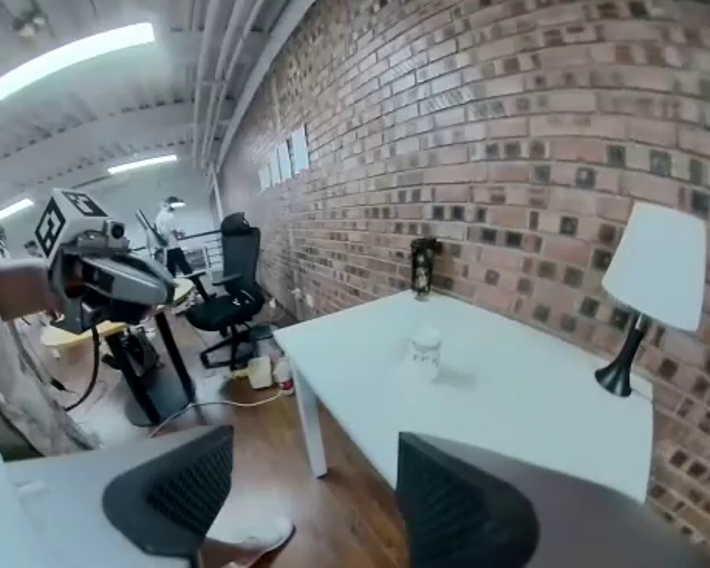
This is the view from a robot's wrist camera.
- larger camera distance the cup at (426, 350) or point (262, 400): point (262, 400)
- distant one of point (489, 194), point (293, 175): point (293, 175)
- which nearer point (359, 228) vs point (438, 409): point (438, 409)
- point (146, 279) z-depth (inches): 7.0
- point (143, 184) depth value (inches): 138.7
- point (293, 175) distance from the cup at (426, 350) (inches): 66.2
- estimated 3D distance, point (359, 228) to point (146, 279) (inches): 42.4
